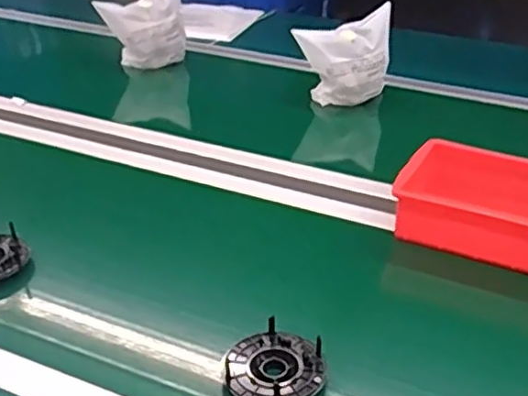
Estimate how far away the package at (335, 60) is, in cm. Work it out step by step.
Endpoints: (290, 32), (391, 2)
True size: about 19.1 cm
Size in pixels = sqrt((391 - 290)^2 + (32 - 2)^2) = 105 px
Focal length: about 650 px
Depth = focal length * true size / size in pixels = 650 * 19.1 / 105 = 118.2 cm
